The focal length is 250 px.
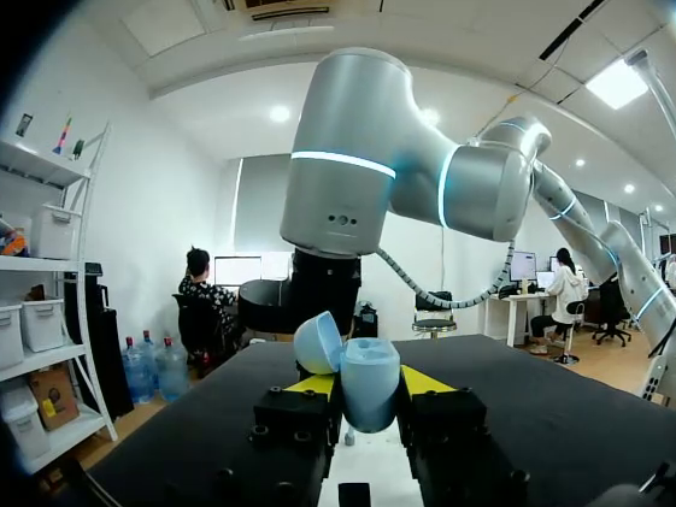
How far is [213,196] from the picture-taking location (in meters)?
2.94

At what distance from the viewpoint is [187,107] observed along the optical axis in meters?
1.79

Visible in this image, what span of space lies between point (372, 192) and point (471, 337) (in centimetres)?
63.5

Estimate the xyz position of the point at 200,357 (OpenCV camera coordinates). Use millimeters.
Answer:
(-1149, 807, 1732)

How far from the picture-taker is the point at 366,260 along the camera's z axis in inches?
111.43

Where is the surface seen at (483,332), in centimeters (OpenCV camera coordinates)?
(160.5, 87.3, 238.2)

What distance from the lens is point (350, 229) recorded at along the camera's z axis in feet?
0.65

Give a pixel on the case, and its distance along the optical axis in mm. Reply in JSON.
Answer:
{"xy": [369, 387], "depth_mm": 92}

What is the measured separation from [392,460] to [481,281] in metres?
2.81

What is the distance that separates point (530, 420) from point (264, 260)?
291.6 centimetres

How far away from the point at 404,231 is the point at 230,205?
7.133ft

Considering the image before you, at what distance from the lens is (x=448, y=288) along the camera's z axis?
274.4 cm

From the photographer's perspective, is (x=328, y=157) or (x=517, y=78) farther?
(x=517, y=78)

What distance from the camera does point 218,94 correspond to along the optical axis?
1711 mm

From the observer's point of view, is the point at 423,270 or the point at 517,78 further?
the point at 423,270

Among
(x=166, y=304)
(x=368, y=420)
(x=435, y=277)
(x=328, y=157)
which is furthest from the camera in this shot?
(x=435, y=277)

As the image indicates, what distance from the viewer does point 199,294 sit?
1.77m

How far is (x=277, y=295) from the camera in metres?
0.24
